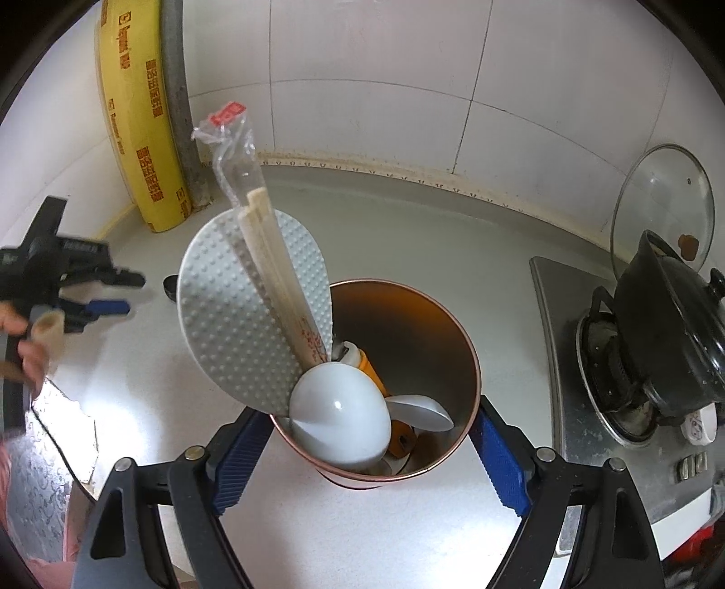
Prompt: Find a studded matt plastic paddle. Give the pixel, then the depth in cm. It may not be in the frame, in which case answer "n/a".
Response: (x=236, y=316), 8 cm

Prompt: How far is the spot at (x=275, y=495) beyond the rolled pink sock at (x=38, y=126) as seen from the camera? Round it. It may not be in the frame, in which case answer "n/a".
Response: n/a

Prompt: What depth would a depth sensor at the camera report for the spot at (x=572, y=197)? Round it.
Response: 36 cm

